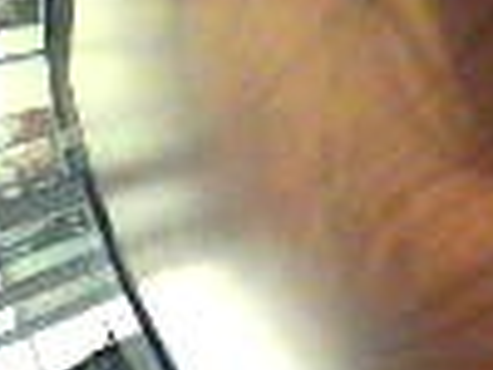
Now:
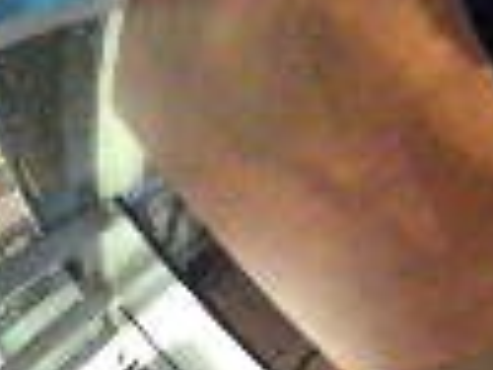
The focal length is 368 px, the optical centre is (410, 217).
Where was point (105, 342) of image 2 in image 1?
[99, 303]
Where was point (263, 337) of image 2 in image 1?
hidden
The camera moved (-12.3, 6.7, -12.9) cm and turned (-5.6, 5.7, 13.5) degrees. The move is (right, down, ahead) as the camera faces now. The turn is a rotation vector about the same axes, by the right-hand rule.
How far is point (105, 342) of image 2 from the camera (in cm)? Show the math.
In image 1: (99, 303)
Lens distortion: too large to triangulate
Depth ~ 331.9 cm
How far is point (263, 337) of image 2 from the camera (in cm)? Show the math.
In image 1: hidden, so can't triangulate
Depth ~ 261.3 cm
